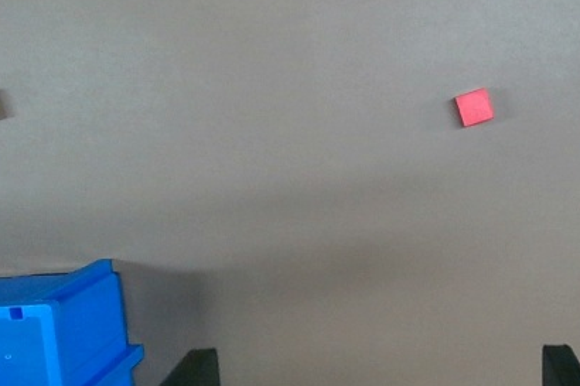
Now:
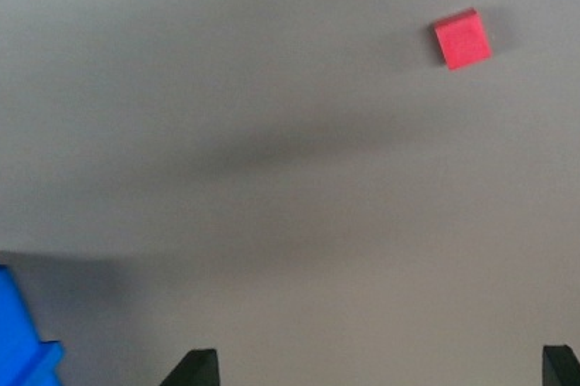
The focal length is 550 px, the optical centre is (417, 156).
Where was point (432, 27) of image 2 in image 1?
[449, 102]
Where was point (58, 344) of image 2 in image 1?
[141, 347]
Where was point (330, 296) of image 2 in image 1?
[365, 314]
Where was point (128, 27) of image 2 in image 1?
[246, 94]
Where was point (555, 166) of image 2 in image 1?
[544, 209]
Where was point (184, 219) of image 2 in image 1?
[260, 240]
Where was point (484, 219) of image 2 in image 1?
[490, 252]
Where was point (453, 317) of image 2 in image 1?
[464, 341]
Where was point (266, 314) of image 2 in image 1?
[312, 329]
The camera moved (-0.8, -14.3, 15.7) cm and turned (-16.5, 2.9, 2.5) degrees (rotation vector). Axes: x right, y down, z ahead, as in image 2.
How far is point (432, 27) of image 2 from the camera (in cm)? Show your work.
Match in image 1: (449, 102)
Lens distortion: small
With the camera's turn undone = (449, 102) rotated by (16.5, -2.9, -2.5) degrees = (416, -68)
Parallax in y = -68 − 27 = -95 px
Pixels from centre = -68 − 156 = -224 px
Depth = (focal length × move down − pixels from centre × move ahead) ÷ parallax = (550 × (-14.3) − (-224) × 15.7) ÷ (-95) = (-7865 − (-3516.8)) ÷ (-95) = -4348.2 ÷ (-95) = 45.8 cm
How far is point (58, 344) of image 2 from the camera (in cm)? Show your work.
Match in image 1: (141, 347)
Lens distortion: small
With the camera's turn undone = (141, 347) rotated by (16.5, -2.9, -2.5) degrees = (128, 196)
Parallax in y = 196 − 344 = -148 px
Pixels from centre = 196 − 156 = 40 px
Depth = (focal length × move down − pixels from centre × move ahead) ÷ parallax = (550 × (-14.3) − 40 × 15.7) ÷ (-148) = (-7865 − 628) ÷ (-148) = -8493 ÷ (-148) = 57.4 cm
